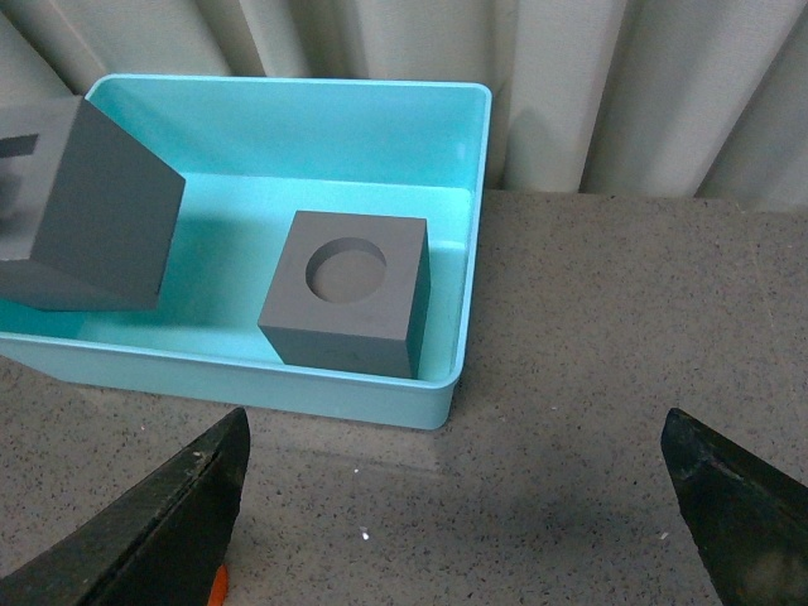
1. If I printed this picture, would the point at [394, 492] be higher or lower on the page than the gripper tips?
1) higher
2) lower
2)
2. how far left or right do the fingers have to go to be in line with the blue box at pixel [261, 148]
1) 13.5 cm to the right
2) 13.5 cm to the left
2)
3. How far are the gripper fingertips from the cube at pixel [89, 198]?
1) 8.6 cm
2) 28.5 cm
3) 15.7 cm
2)
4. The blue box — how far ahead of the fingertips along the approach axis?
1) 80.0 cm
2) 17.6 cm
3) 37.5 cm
3)
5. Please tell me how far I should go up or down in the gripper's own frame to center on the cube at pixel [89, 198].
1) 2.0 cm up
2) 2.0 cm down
2)
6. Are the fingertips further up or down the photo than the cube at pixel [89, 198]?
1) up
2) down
2)
